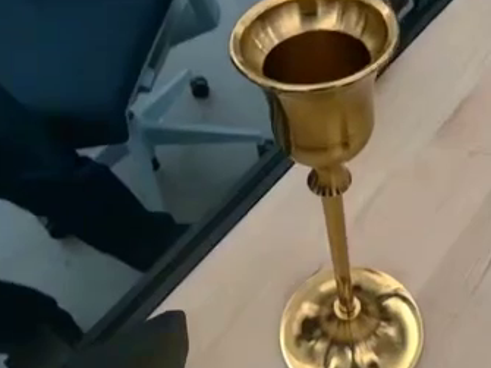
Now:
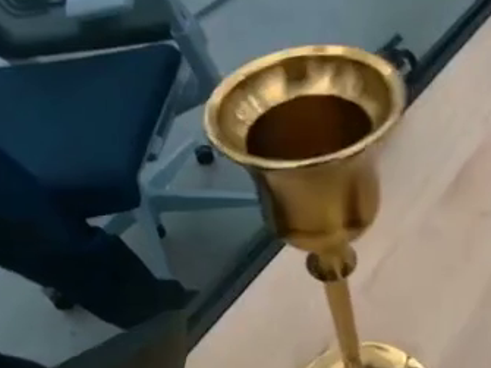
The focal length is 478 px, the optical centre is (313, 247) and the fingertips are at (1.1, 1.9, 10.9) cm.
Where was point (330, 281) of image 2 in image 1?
[327, 196]
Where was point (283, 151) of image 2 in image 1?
[294, 77]
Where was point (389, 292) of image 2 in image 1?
[379, 223]
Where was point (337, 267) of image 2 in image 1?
[334, 184]
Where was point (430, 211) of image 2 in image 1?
[423, 149]
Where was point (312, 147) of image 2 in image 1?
[319, 75]
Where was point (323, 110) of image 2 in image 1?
[330, 44]
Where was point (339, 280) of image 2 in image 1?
[334, 196]
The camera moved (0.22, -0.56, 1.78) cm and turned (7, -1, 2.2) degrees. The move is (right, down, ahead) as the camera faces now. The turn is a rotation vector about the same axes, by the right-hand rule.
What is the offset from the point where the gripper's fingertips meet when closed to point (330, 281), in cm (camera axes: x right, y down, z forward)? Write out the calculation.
Match in image 1: (327, 196)
Lens distortion: small
With the camera's turn undone = (327, 196) rotated by (-7, 1, -2.2) degrees = (334, 254)
Shift in y = 254 − 281 = -27 px
Pixels from centre = 254 − 247 = 7 px
Depth = (focal length × move down − pixels from centre × move ahead) ÷ shift = (478 × (-0.56) − 7 × 1.78) ÷ (-27) = (-267.68 − 12.46) ÷ (-27) = -280.14 ÷ (-27) = 10.4 cm
Right of the camera = (x − centre x) × depth ÷ focal length = (330 − 313) × 10.4 ÷ 478 = 0.4 cm
Down from the camera = (y − centre y) × depth ÷ focal length = (281 − 247) × 10.4 ÷ 478 = 0.7 cm
Offset = (right, down, depth) − fingertips = (0.4, 0.7, 10.4) − (1.1, 1.9, 10.9) = (-0.7, -1.2, -0.5) cm
Between the fingers? maybe
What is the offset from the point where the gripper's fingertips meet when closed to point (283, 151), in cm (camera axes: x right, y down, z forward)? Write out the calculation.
Match in image 1: (294, 77)
Lens distortion: small
With the camera's turn undone = (294, 77) rotated by (-7, 1, -2.2) degrees = (298, 141)
Shift in x = 298 − 283 = 15 px
Pixels from centre = 298 − 313 = -15 px
Depth = (focal length × move right − pixels from centre × move ahead) ÷ shift = (478 × 0.22 − (-15) × 1.78) ÷ 15 = (105.16 − (-26.7)) ÷ 15 = 131.86 ÷ 15 = 8.8 cm
Right of the camera = (x − centre x) × depth ÷ focal length = (283 − 313) × 8.8 ÷ 478 = -0.6 cm
Down from the camera = (y − centre y) × depth ÷ focal length = (151 − 247) × 8.8 ÷ 478 = -1.8 cm
Offset = (right, down, depth) − fingertips = (-0.6, -1.8, 8.8) − (1.1, 1.9, 10.9) = (-1.7, -3.7, -2.1) cm
Between the fingers? no
